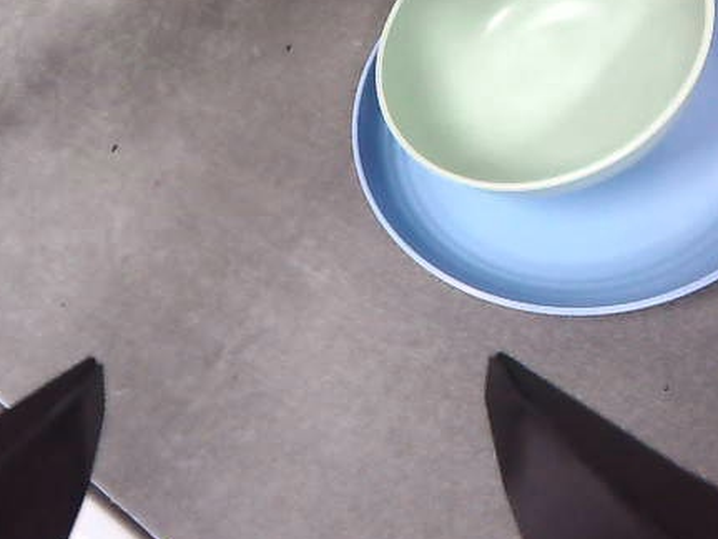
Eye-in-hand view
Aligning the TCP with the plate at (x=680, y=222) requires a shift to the right.
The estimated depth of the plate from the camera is 32.7 cm.
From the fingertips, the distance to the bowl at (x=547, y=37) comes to 29.3 cm.
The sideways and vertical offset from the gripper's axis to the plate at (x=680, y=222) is 16.7 cm to the right and 5.5 cm down.
